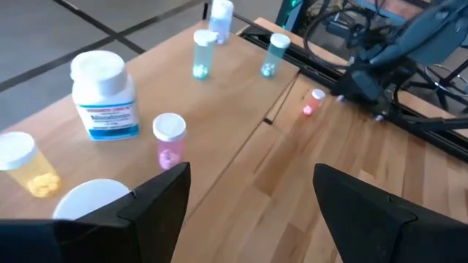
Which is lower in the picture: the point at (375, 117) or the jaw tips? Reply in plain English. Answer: The jaw tips are lower in the picture.
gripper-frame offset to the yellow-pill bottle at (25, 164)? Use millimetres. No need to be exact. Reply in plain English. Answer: Measured from the fingertips in the gripper frame, the yellow-pill bottle at (25, 164) lies 157 millimeters to the left, 21 millimeters down and 49 millimeters forward.
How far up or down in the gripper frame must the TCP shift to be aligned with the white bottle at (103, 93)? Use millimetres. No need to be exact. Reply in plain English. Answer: On the wrist cam picture, the white bottle at (103, 93) is away from where the fingers aim, vertically, by 20 millimeters up.
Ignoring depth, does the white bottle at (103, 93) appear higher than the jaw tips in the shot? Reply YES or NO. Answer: YES.
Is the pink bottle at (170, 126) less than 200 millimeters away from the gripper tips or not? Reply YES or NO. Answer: YES
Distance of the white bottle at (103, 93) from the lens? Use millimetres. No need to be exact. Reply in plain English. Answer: The estimated depth of the white bottle at (103, 93) from the camera is 196 millimeters.
